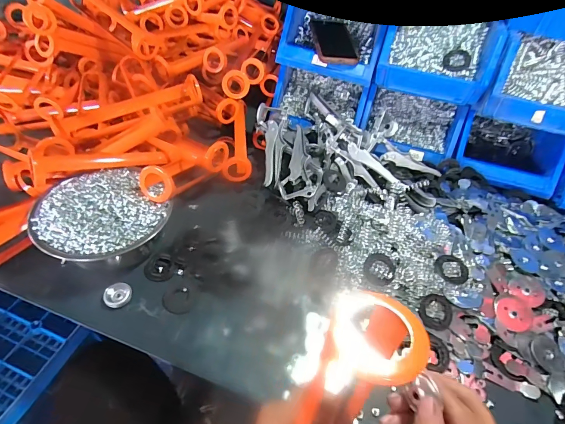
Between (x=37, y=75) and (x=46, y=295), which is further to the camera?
(x=37, y=75)

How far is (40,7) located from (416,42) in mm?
727

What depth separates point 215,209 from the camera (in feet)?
1.95

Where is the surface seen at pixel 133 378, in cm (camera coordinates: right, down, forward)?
(-20.0, 22.4, 45.3)

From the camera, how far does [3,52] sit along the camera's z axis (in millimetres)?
794

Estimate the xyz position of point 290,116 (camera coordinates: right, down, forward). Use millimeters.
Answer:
(18, -205, 723)

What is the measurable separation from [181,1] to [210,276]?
680 millimetres

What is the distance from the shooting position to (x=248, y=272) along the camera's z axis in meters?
0.51

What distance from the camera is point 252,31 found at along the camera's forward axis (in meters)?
0.85

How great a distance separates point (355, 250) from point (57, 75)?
2.384 ft

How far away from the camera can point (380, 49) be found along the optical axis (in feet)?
2.08

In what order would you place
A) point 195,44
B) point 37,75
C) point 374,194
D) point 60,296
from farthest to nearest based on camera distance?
1. point 195,44
2. point 37,75
3. point 374,194
4. point 60,296

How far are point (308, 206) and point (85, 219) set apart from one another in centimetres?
33.9

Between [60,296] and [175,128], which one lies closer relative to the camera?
[60,296]

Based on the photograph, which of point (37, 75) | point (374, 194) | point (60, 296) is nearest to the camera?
point (60, 296)

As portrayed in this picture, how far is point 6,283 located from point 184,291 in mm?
245

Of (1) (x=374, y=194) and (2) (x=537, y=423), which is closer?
(2) (x=537, y=423)

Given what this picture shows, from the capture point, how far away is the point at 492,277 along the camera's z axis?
516mm

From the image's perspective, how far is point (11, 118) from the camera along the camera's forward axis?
69.6cm

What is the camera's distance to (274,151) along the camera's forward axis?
0.66 meters

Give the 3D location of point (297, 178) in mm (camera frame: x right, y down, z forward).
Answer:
(27, -61, 615)

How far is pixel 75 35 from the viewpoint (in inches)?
28.68

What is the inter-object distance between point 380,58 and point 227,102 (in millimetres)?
306
